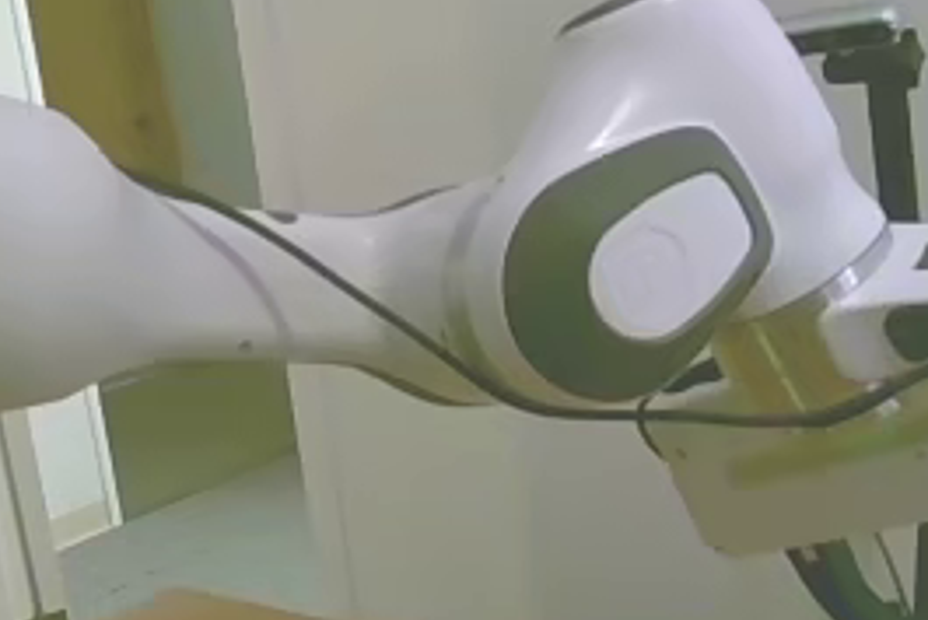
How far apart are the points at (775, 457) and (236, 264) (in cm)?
25.1
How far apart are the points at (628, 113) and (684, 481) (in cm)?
20.3
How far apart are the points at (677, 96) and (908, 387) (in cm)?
14.8
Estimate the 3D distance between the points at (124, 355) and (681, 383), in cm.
26.4
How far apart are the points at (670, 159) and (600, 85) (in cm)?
4.2
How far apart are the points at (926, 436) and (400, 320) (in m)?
0.22
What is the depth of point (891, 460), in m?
0.57
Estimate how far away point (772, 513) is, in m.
0.62
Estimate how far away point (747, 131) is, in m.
0.51
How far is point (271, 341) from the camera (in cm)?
56.0
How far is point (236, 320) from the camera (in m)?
0.55
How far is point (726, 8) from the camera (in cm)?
50.7
